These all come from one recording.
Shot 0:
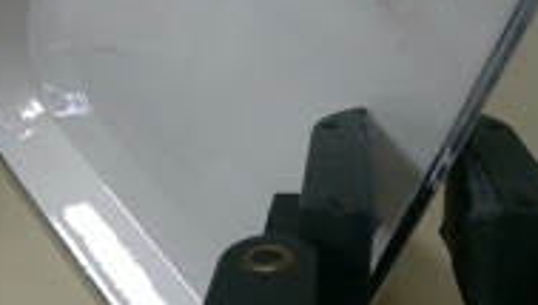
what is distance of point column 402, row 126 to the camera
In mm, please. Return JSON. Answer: {"result_mm": 95}
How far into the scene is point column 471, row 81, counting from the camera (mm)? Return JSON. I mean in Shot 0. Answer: {"result_mm": 86}
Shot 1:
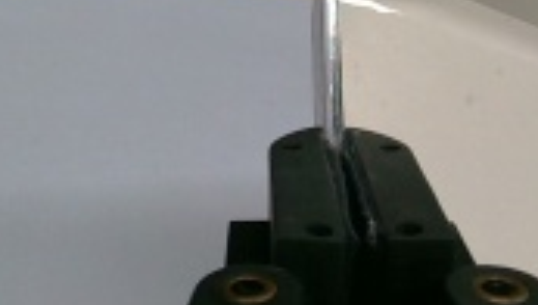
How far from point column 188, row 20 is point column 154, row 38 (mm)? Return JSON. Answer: {"result_mm": 33}
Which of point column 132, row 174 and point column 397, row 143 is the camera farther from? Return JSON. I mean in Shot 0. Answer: {"result": "point column 132, row 174"}
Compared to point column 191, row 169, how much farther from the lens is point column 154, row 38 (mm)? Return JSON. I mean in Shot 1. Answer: {"result_mm": 64}
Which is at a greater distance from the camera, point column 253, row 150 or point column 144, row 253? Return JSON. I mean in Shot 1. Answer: {"result": "point column 253, row 150"}
